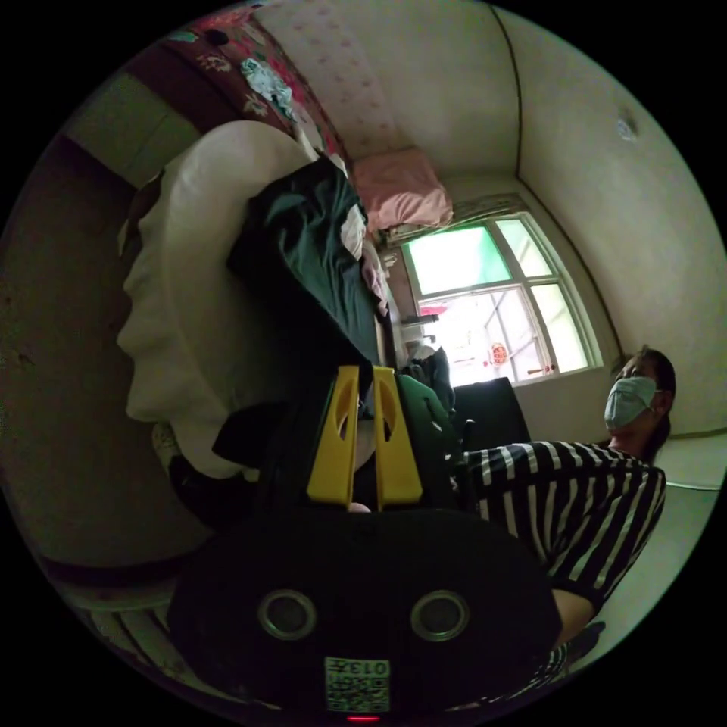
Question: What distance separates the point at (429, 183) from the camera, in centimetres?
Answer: 158.6 centimetres.

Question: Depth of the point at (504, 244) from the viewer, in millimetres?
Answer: 1898 millimetres.

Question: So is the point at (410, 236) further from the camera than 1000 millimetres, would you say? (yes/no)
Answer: Yes.

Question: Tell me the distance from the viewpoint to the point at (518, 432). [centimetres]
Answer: 120.9 centimetres.

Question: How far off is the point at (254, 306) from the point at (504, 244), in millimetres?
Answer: 2755 millimetres.

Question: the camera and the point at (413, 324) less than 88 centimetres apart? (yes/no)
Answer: No.

